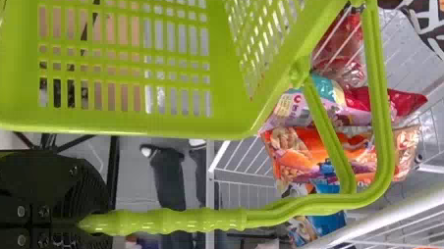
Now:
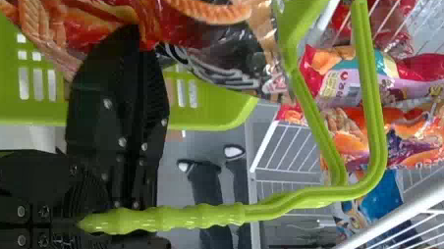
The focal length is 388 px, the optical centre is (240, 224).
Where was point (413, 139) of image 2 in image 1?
[354, 162]
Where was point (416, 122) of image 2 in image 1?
[357, 148]
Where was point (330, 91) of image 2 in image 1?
[284, 111]
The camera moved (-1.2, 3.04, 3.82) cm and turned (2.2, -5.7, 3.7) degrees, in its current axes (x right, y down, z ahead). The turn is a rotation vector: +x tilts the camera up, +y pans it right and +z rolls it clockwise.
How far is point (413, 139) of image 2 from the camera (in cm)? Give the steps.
Match in image 1: (354, 162)
Lens distortion: small
Corrected for the turn = (354, 162) rotated by (-2.2, 5.7, -3.7) degrees = (393, 167)
Disparity in y = 167 − 139 = 28 px
Pixels from centre = 167 − 224 = -57 px
Depth = (focal length × move down − pixels from centre × move ahead) ÷ disparity = (388 × 3.04 − (-57) × 3.82) ÷ 28 = (1179.52 − (-217.74)) ÷ 28 = 1397.26 ÷ 28 = 49.9 cm
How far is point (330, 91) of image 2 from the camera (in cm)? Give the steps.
Match in image 1: (284, 111)
Lens distortion: small
Corrected for the turn = (284, 111) rotated by (-2.2, 5.7, -3.7) degrees = (316, 122)
Disparity in y = 122 − 91 = 31 px
Pixels from centre = 122 − 224 = -102 px
Depth = (focal length × move down − pixels from centre × move ahead) ÷ disparity = (388 × 3.04 − (-102) × 3.82) ÷ 31 = (1179.52 − (-389.64)) ÷ 31 = 1569.16 ÷ 31 = 50.6 cm
